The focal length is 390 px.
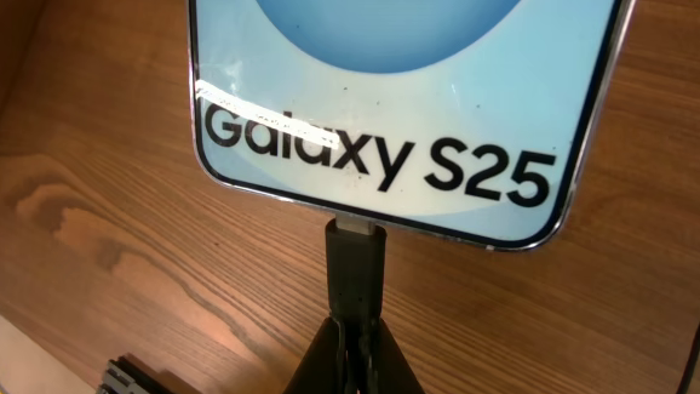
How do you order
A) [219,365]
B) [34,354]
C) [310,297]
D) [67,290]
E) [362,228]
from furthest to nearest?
[34,354] → [67,290] → [219,365] → [310,297] → [362,228]

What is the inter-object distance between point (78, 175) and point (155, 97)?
165mm

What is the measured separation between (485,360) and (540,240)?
0.351 m

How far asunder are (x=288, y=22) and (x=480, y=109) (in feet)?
0.117

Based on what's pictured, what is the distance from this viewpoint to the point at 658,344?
0.326 m

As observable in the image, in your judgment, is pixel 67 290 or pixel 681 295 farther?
pixel 67 290

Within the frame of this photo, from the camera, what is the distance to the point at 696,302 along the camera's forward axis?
321 millimetres

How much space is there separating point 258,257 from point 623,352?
36.6cm

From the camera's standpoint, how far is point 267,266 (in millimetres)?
450

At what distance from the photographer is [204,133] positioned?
0.261 feet

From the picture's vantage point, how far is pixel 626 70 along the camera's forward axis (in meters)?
0.355

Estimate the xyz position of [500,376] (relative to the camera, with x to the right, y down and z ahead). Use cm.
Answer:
(13.9, 16.6, 36.2)

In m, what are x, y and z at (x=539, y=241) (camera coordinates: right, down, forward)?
(0.031, 0.007, 0.063)

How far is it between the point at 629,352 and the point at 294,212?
34.2 cm

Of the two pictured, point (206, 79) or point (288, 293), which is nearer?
point (206, 79)

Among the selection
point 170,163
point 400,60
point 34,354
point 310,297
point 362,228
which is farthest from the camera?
point 34,354

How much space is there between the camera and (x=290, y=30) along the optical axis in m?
0.067

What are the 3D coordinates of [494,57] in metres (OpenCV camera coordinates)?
(0.021, -0.021, 0.057)

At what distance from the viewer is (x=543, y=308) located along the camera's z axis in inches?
14.05

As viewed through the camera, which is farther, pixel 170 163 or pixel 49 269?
pixel 49 269

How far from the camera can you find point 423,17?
0.060 meters

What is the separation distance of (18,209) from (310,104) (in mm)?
719

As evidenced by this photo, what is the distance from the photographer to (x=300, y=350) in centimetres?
42.7
